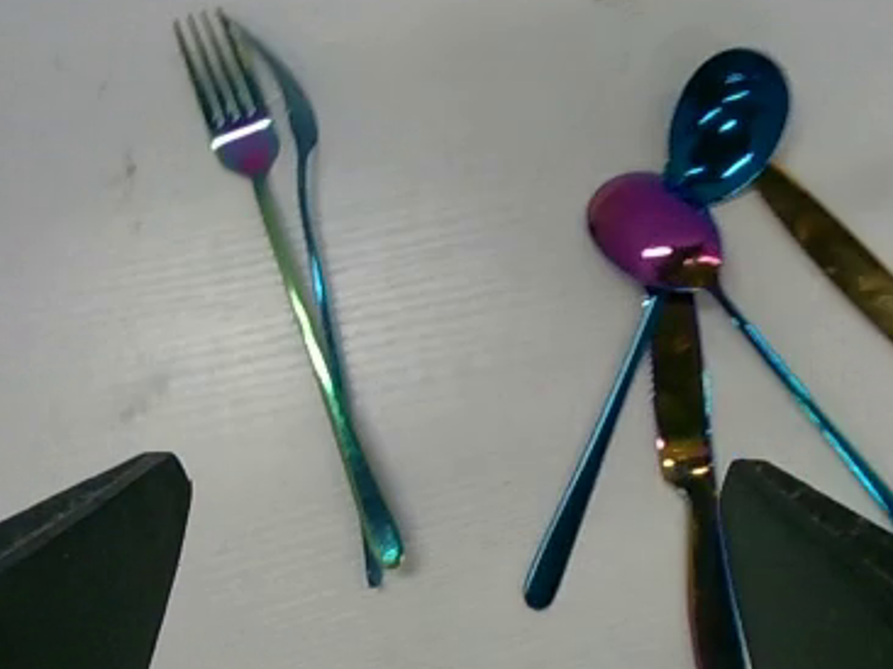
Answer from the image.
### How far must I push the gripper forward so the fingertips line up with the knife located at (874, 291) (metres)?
0.158 m

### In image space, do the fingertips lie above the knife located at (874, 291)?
Nope

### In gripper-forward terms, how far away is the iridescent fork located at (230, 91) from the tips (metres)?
0.220 m

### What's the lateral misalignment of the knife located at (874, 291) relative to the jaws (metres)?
Right 0.144 m

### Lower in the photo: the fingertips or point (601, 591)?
Point (601, 591)

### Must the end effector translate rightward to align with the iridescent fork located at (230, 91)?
Nope

